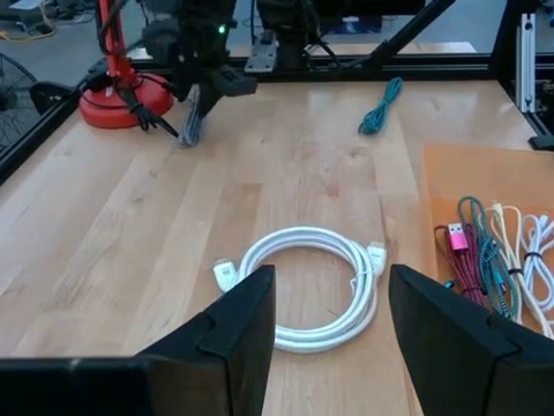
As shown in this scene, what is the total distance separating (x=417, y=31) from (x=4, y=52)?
415.7 cm

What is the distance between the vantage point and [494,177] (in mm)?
415

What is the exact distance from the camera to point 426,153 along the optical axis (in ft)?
1.37

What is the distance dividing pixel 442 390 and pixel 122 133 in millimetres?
601

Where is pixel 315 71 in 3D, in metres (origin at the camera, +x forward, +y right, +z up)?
(0.669, 0.070, 0.245)

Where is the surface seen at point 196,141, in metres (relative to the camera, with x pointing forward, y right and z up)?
(0.549, -0.116, 0.096)

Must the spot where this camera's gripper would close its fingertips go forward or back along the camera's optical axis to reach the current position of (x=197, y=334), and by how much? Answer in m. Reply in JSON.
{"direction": "back", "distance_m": 0.043}

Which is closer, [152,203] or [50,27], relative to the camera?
[152,203]

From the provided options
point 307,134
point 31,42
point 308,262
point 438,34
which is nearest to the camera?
point 308,262

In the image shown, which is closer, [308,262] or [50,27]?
[308,262]

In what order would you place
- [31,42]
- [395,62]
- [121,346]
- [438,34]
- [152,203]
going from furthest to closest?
[31,42] > [438,34] > [395,62] > [152,203] > [121,346]

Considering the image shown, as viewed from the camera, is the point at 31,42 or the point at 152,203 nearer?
the point at 152,203

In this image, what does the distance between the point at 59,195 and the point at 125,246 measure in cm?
14.7

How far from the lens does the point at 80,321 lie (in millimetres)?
346

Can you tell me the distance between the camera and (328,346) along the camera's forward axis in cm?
30.1

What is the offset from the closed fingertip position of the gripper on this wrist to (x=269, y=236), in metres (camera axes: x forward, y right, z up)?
(0.269, -0.023, -0.008)

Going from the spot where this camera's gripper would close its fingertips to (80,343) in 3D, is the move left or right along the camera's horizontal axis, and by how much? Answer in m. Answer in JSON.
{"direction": "left", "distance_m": 0.186}

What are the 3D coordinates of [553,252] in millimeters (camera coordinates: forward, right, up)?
(355, 276, -44)

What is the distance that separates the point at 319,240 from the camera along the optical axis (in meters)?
0.38

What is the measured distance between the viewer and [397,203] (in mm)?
427

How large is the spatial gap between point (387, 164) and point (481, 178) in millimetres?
115

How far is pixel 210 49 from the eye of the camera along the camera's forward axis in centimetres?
48.5

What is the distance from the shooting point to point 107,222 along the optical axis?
442 millimetres

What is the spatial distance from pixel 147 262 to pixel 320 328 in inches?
7.62

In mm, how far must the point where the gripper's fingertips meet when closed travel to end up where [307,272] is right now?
262

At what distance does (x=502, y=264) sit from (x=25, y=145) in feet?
2.08

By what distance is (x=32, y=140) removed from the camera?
57.3 cm
